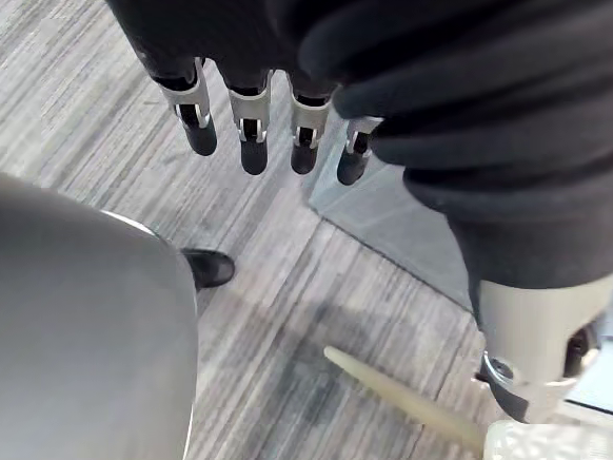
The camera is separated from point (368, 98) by 9.2 centimetres.
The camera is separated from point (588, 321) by 11.1 centimetres.
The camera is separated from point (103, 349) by 15.0 centimetres.
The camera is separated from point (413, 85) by 8.0 centimetres.
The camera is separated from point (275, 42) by 10.0 centimetres.
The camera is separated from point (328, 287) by 61.1 centimetres.
